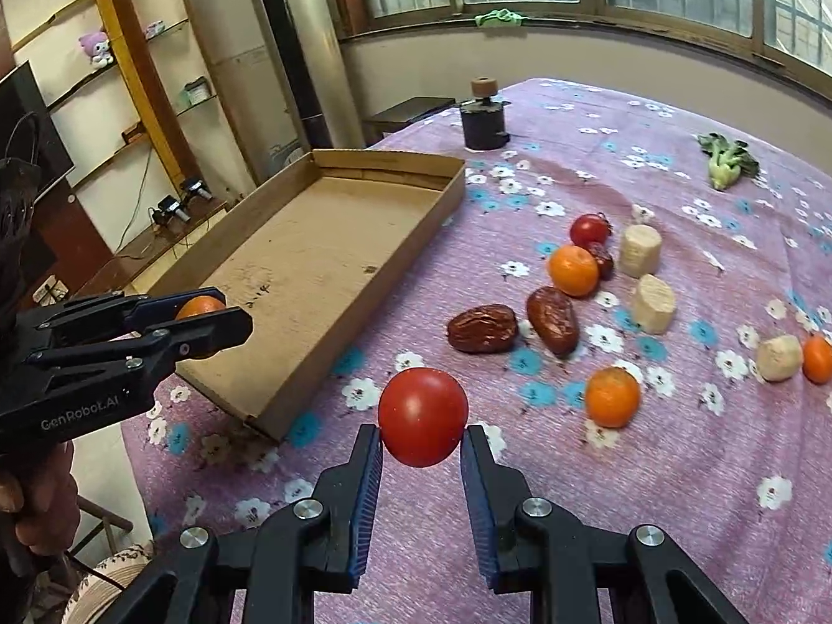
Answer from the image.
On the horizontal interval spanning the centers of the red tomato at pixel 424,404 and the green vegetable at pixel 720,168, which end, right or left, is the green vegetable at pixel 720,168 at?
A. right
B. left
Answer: A
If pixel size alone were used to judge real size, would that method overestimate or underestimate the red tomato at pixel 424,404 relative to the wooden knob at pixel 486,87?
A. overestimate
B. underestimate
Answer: A
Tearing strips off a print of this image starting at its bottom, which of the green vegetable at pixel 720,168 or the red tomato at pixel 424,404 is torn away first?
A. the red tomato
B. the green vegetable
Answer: A
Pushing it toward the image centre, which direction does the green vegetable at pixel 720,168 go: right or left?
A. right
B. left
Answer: B
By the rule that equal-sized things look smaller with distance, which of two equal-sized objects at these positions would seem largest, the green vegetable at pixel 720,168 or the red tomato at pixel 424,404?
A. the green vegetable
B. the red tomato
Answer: B
